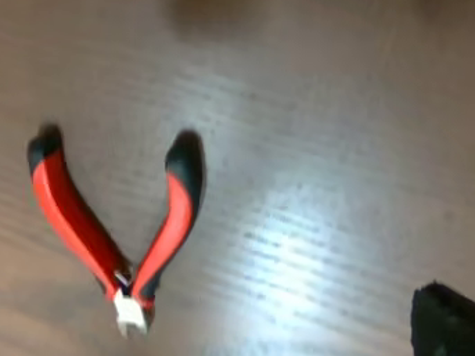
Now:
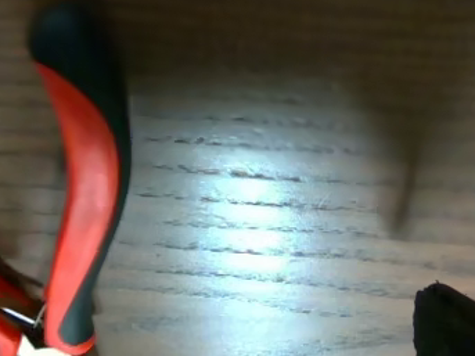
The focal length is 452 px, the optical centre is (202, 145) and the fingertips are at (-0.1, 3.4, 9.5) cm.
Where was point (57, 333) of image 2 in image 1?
[137, 292]
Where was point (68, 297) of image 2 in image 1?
[147, 276]
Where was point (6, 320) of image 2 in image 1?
[115, 279]
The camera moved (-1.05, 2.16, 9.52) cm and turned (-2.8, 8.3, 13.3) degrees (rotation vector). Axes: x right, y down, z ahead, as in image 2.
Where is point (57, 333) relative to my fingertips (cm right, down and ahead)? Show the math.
In image 1: (137, 292)
Lens distortion: small
Corrected for the turn = (137, 292) rotated by (2.8, -8.3, -13.3) degrees = (104, 290)
Shift in x = 104 - 57 = 47 px
Pixels from centre = 104 - 202 = -98 px
Depth = (focal length * move right - pixels from centre * move ahead) / shift = (452 * (-1.05) - (-98) * 9.52) / 47 = (-474.6 - (-932.96)) / 47 = 458.36 / 47 = 9.8 cm
Right of the camera = (x - centre x) * depth / focal length = (57 - 202) * 9.8 / 452 = -3.1 cm
Down from the camera = (y - centre y) * depth / focal length = (333 - 145) * 9.8 / 452 = 4.1 cm
From the fingertips = (right, down, depth) - fingertips = (-3.1, 4.1, 9.8) - (-0.1, 3.4, 9.5) = (-3.0, 0.7, 0.3) cm
Would the fingertips close on that exact spot? maybe
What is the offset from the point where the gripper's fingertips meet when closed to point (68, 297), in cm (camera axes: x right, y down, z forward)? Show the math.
In image 1: (147, 276)
Lens distortion: small
Corrected for the turn = (147, 276) rotated by (2.8, -8.3, -13.3) degrees = (111, 272)
Shift in x = 111 - 68 = 43 px
Pixels from centre = 111 - 202 = -91 px
Depth = (focal length * move right - pixels from centre * move ahead) / shift = (452 * (-1.05) - (-91) * 9.52) / 43 = (-474.6 - (-866.32)) / 43 = 391.72 / 43 = 9.1 cm
Right of the camera = (x - centre x) * depth / focal length = (68 - 202) * 9.1 / 452 = -2.7 cm
Down from the camera = (y - centre y) * depth / focal length = (297 - 145) * 9.1 / 452 = 3.1 cm
From the fingertips = (right, down, depth) - fingertips = (-2.7, 3.1, 9.1) - (-0.1, 3.4, 9.5) = (-2.6, -0.3, -0.4) cm
Would the fingertips close on that exact spot? maybe
